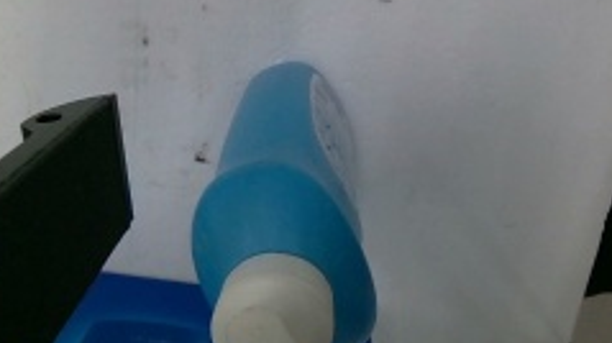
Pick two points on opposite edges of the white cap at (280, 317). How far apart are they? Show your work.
Physical span ≈ 3.2 cm
Opposite edges: (213, 317), (334, 317)
Apparent span = 334 - 213 = 121 px
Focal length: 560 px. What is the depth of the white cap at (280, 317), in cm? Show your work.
Depth = focal length · physical span / apparent span = 560 · 3.2 / 121 = 14.8 cm
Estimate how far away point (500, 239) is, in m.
0.352
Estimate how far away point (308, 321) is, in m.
0.143
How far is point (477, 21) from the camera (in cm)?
31.5
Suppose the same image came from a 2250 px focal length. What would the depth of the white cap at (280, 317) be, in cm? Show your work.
Depth = focal length · physical span / apparent span = 2250 · 3.2 / 121 = 59.5 cm
